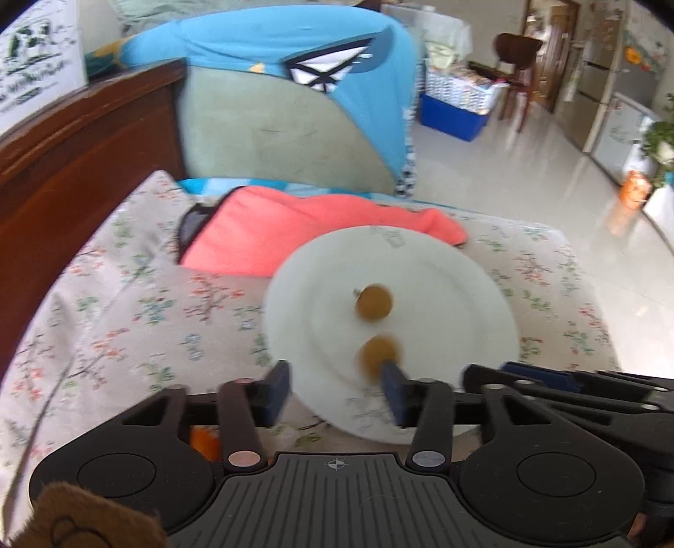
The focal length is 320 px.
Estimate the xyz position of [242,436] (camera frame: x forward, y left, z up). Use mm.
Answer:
(69, 23, -36)

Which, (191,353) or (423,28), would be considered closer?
(191,353)

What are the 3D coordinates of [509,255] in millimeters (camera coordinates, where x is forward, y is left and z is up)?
(328, -201, 42)

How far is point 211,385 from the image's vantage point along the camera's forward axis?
0.201 meters

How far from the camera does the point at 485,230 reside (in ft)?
1.170

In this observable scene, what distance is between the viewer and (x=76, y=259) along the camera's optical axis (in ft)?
0.737

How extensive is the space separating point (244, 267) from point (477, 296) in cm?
20.7

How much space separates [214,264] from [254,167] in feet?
0.685

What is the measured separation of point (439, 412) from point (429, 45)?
182.5cm

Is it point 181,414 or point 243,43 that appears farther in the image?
point 243,43

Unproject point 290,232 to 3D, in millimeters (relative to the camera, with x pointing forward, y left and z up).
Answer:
(285, 43, 55)

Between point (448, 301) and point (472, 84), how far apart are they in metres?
1.552

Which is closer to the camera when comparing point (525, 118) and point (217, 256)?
point (217, 256)

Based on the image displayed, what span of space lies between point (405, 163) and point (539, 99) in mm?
4685

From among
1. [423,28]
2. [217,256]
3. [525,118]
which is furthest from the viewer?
[525,118]

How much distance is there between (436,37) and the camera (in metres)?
1.585

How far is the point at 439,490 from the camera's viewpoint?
0.050m

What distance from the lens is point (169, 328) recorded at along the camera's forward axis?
0.229m

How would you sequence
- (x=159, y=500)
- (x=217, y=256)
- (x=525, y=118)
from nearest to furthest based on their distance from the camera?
1. (x=159, y=500)
2. (x=217, y=256)
3. (x=525, y=118)

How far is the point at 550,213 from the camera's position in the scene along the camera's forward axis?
1.109m

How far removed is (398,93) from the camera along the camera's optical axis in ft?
1.011

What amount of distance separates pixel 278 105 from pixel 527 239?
0.361 metres

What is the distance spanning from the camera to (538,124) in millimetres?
2353
